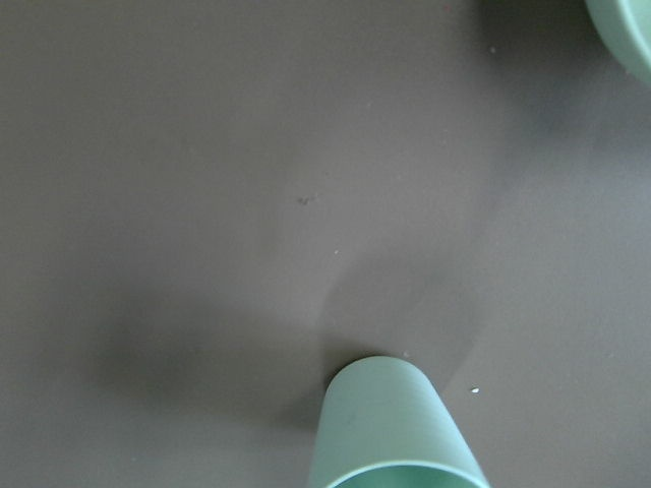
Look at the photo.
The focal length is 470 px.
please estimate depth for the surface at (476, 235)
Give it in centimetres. 22.1 cm
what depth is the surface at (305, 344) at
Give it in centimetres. 23.9 cm
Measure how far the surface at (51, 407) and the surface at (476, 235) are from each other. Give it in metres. 0.236 m
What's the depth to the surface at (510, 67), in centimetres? 19.8 cm
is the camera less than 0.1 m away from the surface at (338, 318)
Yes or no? no
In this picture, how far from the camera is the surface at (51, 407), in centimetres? 24.9 cm
